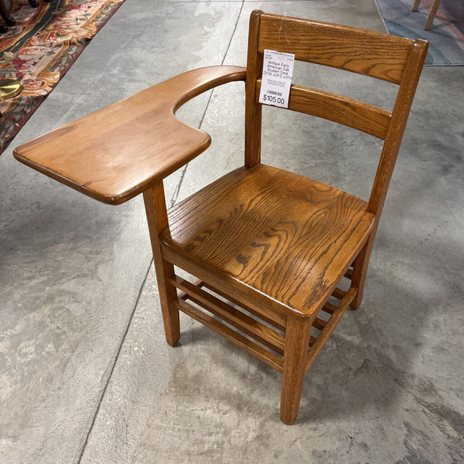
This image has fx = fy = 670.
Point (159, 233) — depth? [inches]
50.2 inches

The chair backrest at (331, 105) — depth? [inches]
50.9 inches

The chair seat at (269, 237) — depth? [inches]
49.8 inches

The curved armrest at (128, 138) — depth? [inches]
43.7 inches

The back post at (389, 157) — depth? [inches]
48.6 inches

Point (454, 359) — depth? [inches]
58.2 inches

